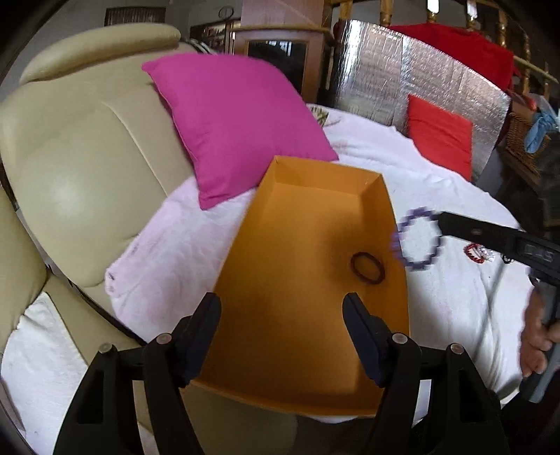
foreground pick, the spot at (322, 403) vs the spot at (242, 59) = The spot at (322, 403)
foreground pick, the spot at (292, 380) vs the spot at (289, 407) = The spot at (289, 407)
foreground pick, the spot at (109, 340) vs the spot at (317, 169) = The spot at (109, 340)
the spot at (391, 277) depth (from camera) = 24.6cm
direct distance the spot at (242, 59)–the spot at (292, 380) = 60.8cm
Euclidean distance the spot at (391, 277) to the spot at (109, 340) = 39.2cm
